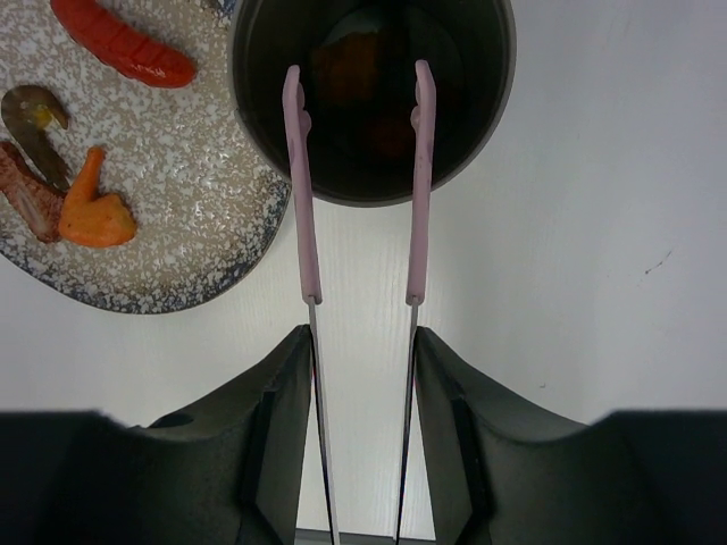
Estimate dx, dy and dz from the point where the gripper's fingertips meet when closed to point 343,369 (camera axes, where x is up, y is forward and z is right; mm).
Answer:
(-60, 233, -19)

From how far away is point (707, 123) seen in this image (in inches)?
11.50

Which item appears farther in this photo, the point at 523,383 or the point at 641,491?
the point at 523,383

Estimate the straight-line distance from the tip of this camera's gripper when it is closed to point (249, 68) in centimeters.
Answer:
11.3

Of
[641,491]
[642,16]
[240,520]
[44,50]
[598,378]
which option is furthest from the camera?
[598,378]

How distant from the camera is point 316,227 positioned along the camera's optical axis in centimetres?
34.0

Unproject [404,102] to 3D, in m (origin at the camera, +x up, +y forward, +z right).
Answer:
(0.111, 0.282, 0.023)

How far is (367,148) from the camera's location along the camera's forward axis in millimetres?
278

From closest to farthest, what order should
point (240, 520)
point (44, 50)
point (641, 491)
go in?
point (641, 491) → point (240, 520) → point (44, 50)

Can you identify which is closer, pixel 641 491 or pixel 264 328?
pixel 641 491

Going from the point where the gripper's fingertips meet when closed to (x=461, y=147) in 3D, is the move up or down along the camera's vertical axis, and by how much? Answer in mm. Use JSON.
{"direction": "up", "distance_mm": 72}

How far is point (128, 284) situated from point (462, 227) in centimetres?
27.1

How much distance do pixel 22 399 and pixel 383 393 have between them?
0.349 metres

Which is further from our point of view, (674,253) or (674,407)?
(674,407)

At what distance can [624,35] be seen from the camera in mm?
279

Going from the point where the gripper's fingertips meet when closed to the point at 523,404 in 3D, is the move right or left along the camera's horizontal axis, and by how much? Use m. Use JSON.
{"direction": "right", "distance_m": 0.031}

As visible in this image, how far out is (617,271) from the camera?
33.2cm

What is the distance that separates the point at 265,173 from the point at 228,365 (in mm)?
174

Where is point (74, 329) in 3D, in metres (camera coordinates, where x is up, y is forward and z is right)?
(-0.047, 0.391, -0.261)

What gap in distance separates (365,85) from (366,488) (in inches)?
14.00

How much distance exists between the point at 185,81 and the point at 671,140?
1.080 ft

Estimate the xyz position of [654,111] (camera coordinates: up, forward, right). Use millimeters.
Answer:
(110, 292, 191)

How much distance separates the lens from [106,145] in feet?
1.068

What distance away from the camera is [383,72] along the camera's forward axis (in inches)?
10.98

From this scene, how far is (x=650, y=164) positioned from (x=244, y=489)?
0.338 metres

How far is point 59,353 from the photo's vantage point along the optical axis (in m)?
0.402

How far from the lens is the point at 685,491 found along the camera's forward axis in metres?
0.031
